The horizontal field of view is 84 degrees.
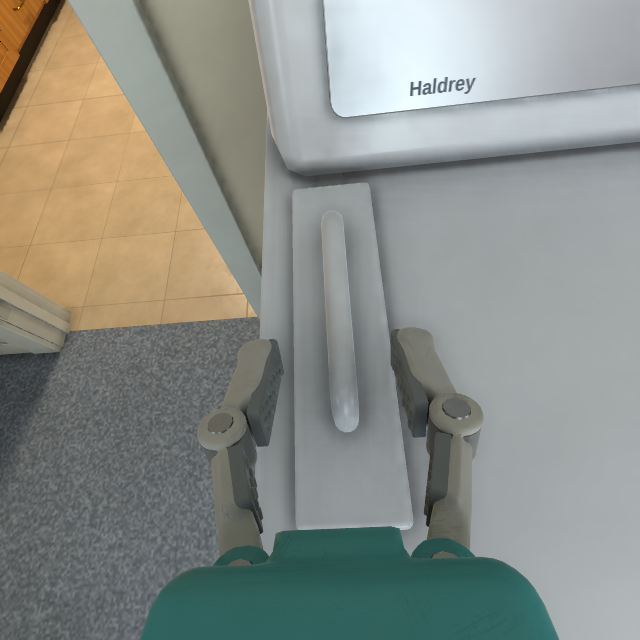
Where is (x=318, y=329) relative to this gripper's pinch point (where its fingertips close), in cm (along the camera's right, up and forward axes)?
(-0.6, 1.2, 4.4)

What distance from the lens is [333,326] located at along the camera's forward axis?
135 mm

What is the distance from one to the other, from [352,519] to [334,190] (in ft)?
0.525

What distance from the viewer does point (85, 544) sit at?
969 millimetres

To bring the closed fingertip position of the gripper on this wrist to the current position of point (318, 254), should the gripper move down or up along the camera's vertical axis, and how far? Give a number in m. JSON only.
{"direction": "up", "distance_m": 0.049}

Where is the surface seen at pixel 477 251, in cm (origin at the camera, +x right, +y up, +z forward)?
(8.1, 3.5, 18.3)

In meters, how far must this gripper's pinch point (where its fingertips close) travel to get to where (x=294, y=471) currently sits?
0.057

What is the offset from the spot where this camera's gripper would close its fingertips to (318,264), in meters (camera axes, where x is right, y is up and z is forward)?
(-0.006, 0.044, 0.059)

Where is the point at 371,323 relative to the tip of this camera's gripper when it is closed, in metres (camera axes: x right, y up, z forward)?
(0.018, 0.015, 0.043)

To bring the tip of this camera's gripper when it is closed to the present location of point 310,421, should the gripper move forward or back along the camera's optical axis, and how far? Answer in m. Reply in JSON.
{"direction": "forward", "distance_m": 0.028}

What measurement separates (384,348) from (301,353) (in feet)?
0.121

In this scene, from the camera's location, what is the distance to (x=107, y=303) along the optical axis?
128.8 centimetres

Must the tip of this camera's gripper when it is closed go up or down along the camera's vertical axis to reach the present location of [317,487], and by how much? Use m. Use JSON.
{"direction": "down", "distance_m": 0.048}

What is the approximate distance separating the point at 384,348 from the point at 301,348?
0.037 metres

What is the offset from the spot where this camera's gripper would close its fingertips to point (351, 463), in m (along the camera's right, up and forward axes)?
(0.007, -0.040, 0.020)

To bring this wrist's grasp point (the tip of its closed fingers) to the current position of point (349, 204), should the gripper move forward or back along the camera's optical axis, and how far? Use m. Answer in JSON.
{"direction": "forward", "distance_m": 0.073}

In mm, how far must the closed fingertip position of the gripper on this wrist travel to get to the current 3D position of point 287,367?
52

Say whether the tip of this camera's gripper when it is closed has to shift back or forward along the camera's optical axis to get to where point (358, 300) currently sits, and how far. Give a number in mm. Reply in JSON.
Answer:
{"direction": "forward", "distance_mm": 49}

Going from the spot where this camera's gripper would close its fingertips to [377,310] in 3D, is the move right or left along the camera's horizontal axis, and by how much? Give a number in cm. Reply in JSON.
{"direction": "right", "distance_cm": 2.1}

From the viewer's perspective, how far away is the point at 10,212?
1.529m
